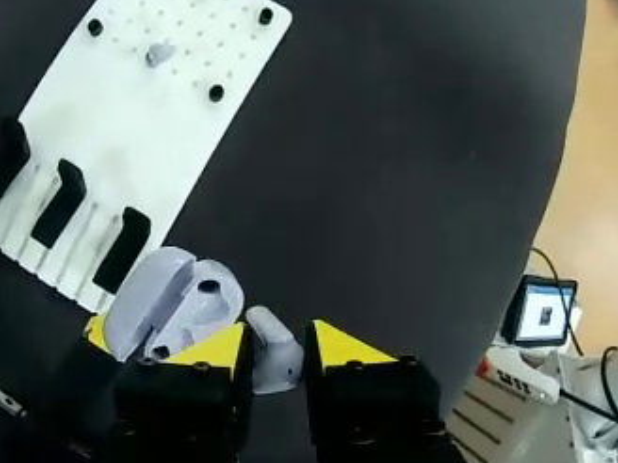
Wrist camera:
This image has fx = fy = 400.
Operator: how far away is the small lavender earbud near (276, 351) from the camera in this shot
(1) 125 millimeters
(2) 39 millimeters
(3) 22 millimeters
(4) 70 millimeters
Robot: 1
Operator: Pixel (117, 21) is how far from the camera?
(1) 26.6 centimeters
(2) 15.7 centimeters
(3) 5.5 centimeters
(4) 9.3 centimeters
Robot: 1
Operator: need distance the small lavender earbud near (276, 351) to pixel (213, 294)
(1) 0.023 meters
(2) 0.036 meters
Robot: 2
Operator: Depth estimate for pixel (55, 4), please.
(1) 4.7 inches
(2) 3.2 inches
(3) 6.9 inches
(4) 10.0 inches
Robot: 4
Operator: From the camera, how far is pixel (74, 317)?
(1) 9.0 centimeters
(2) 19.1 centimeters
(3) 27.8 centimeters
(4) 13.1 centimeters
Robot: 3
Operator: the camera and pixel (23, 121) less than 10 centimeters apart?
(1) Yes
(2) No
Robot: 2
